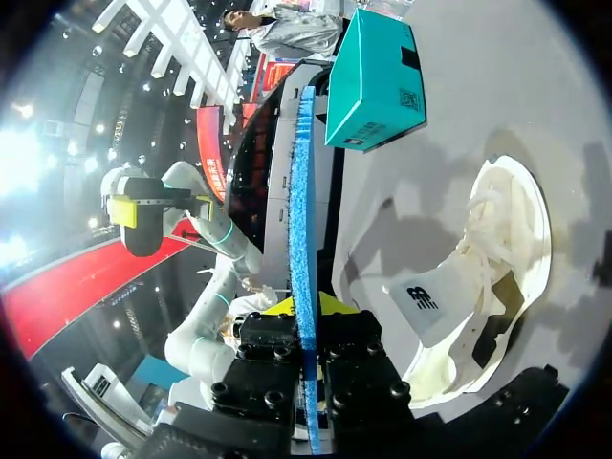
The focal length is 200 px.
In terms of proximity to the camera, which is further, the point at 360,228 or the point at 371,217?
the point at 360,228

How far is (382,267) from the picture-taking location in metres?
0.482

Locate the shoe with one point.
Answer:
(492, 259)

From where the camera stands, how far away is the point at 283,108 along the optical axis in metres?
2.448

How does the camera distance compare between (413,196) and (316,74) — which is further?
(316,74)

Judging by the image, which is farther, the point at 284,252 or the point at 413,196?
the point at 284,252

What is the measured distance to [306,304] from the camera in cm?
6.4

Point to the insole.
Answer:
(301, 220)

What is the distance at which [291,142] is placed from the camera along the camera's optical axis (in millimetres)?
2519

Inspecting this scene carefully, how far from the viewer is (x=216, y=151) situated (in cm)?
444.2

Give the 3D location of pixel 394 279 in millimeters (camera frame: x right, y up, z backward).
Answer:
(190, -135, -419)

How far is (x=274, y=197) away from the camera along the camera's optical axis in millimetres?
2616

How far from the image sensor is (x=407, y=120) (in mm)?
331

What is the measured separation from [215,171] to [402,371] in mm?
5153

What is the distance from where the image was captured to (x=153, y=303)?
3.766 meters

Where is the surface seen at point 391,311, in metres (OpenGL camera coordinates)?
(0.185, -0.209, -0.406)

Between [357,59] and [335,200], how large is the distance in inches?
88.16

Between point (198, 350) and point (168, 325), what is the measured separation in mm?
5951

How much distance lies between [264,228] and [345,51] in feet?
8.026
